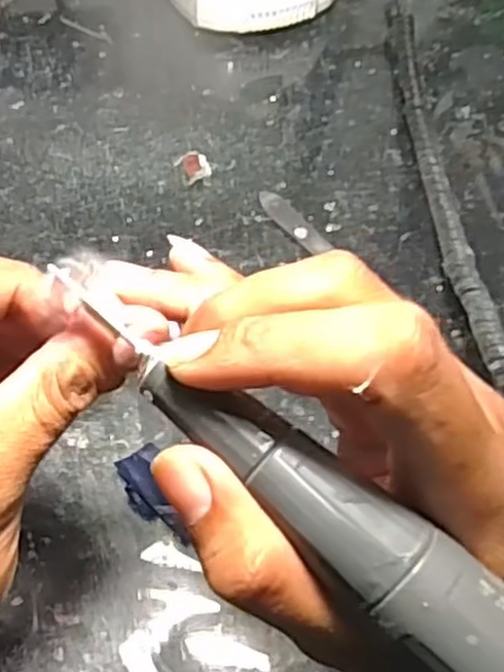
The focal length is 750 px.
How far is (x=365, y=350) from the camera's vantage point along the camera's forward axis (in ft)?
0.487

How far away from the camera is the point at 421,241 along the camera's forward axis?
1.337 ft

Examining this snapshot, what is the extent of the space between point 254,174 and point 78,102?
12.4cm

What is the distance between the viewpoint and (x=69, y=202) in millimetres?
407

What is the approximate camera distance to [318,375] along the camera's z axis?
152 mm

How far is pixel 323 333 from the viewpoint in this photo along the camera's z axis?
153 millimetres

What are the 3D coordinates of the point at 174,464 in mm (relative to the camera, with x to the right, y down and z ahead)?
(-18, 29, 168)

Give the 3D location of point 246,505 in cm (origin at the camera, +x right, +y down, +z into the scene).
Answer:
(-0.2, 3.7, 16.5)

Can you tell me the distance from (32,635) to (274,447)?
16.4 centimetres

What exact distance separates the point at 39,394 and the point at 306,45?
38.5 centimetres

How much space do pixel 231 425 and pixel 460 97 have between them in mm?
368

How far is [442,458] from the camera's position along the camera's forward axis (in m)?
0.159

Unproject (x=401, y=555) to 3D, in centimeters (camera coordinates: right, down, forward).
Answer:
(2.9, 4.5, 15.8)

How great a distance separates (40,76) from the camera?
469 mm

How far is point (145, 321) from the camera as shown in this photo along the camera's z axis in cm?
19.5

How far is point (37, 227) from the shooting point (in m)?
0.394
